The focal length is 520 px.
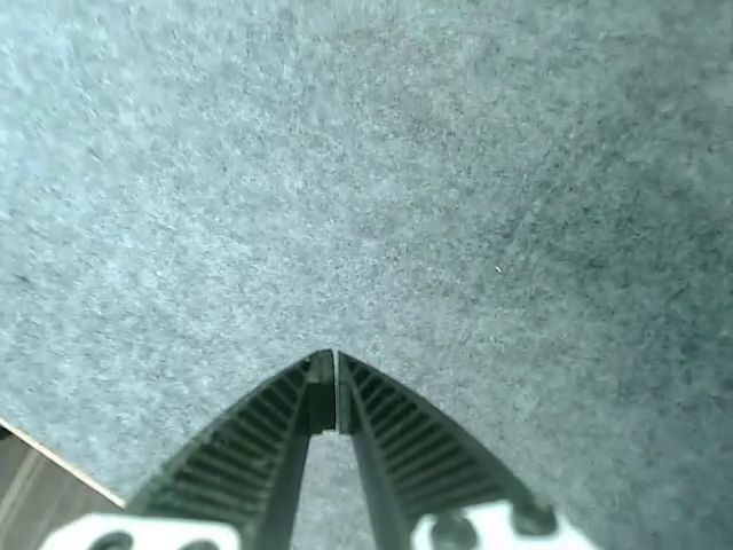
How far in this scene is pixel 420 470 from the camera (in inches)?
3.54

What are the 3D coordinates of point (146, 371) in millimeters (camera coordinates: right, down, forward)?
(-119, 52, 283)

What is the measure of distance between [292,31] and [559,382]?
220 mm

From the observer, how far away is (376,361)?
0.267 meters

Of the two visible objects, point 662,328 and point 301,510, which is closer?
point 662,328

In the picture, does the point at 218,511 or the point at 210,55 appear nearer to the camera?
the point at 218,511

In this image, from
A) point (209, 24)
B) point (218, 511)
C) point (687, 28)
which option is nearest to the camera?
point (218, 511)

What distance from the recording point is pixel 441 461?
9.2 cm

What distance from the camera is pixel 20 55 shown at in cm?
28.1

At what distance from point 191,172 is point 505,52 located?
16.9cm

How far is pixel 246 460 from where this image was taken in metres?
0.093

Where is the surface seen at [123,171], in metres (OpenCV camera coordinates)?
(-0.129, -0.057, 0.278)

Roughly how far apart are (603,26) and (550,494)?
22.7 cm

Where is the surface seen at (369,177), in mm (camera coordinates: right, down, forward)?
(3, -51, 262)

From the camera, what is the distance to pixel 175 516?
7.8 cm

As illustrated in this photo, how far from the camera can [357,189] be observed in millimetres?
264

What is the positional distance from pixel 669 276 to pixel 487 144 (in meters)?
0.107

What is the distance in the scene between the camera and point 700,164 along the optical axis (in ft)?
0.797

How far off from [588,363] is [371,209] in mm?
131

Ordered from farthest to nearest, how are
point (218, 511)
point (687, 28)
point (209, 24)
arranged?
point (209, 24) > point (687, 28) > point (218, 511)

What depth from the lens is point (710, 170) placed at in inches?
9.55

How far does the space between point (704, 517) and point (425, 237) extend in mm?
192
